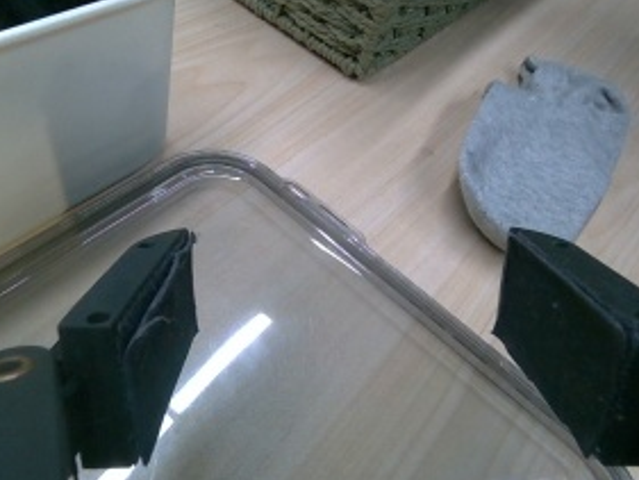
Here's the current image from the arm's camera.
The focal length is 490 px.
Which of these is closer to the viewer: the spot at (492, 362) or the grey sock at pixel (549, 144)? The spot at (492, 362)
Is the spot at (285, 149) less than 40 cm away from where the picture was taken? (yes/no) Yes
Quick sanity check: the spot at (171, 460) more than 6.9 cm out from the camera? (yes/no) Yes
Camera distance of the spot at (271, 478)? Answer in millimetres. About 138 mm
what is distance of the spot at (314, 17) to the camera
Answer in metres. About 0.245 m
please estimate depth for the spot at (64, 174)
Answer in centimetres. About 15.1 cm
